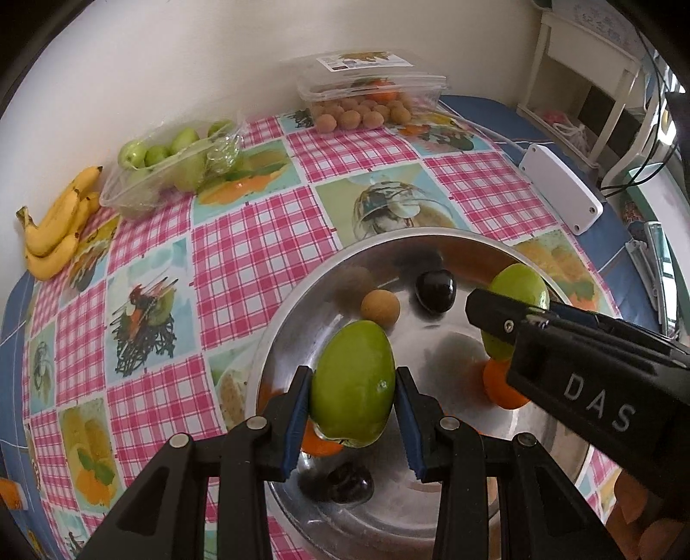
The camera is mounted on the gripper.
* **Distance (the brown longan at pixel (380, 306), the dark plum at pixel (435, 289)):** 0.040 meters
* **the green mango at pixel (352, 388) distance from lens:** 0.098 meters
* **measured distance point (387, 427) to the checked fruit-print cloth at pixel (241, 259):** 0.169 meters
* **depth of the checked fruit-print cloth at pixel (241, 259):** 0.204 meters
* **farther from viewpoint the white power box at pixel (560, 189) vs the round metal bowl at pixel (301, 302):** The white power box
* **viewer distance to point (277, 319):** 0.147 meters
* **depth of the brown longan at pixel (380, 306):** 0.164 meters
